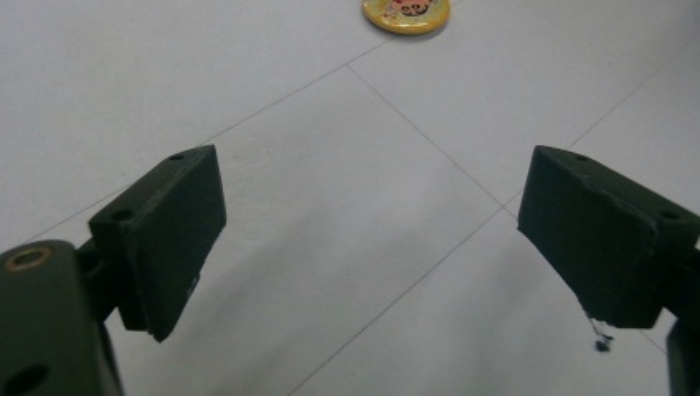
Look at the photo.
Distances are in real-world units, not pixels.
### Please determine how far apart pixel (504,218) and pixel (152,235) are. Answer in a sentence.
The vector from pixel (504,218) to pixel (152,235) has a length of 4.4 inches.

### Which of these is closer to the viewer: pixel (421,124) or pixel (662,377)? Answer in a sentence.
Looking at pixel (421,124) and pixel (662,377), what sits nearer the lens is pixel (662,377).

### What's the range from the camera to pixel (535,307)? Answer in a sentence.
Pixel (535,307) sits 4.6 inches from the camera.

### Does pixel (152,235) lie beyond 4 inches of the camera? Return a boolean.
False

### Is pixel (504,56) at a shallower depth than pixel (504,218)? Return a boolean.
False

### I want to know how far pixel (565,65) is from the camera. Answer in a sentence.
Pixel (565,65) appears at a camera distance of 6.6 inches.

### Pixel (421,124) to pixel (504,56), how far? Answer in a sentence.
As the crow flies, pixel (421,124) to pixel (504,56) is 2.4 inches.

